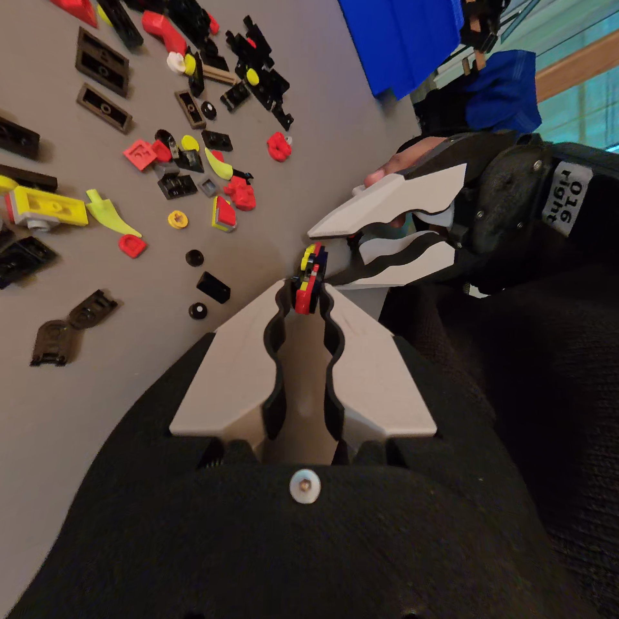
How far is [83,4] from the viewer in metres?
0.098

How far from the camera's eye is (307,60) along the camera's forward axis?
22.9cm

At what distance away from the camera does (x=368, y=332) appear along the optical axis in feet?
0.315

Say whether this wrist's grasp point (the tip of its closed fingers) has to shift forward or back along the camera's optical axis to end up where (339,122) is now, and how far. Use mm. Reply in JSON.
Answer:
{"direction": "forward", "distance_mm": 109}

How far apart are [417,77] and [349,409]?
40.8 centimetres

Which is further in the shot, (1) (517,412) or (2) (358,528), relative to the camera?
(1) (517,412)

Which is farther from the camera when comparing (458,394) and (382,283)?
(382,283)

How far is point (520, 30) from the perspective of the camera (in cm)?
381.9

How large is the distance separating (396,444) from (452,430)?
0.015m

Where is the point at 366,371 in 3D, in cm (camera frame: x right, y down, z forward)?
(1.8, 1.9, 8.0)

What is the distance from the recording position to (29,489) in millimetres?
77

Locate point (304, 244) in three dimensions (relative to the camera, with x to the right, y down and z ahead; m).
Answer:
(-0.003, -0.048, 0.193)

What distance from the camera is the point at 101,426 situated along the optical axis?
91mm

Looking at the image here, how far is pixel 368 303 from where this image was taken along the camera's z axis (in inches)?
10.22

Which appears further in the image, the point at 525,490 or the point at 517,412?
the point at 517,412

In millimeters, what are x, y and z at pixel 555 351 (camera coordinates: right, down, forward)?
(198, 34, 208)

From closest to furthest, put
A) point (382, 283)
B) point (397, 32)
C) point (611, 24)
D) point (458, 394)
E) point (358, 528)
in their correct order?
point (358, 528), point (458, 394), point (382, 283), point (397, 32), point (611, 24)

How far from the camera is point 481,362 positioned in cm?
24.1

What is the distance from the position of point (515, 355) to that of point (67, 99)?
324 millimetres

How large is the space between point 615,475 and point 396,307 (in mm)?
196

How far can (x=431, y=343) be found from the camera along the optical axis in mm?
236

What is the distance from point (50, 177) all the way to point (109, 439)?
3.30 inches

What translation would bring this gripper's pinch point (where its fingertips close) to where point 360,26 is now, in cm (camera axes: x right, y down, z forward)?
(5.9, -31.4, 14.9)

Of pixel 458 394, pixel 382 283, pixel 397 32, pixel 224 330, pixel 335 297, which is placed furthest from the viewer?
pixel 397 32

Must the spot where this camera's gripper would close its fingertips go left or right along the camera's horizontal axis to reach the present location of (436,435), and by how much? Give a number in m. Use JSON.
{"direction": "right", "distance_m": 0.031}

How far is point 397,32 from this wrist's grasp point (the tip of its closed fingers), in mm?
343

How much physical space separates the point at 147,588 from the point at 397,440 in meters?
0.052
